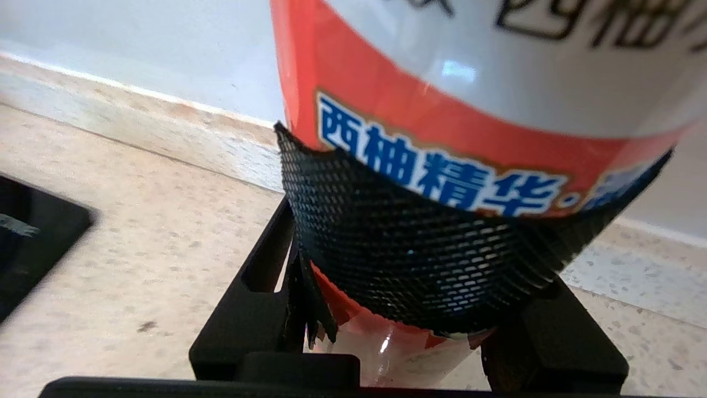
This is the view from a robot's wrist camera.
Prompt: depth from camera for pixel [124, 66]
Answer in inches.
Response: 9.3 inches.

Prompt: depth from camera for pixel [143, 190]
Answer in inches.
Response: 8.8 inches.

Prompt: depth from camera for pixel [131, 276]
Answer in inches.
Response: 7.5 inches.

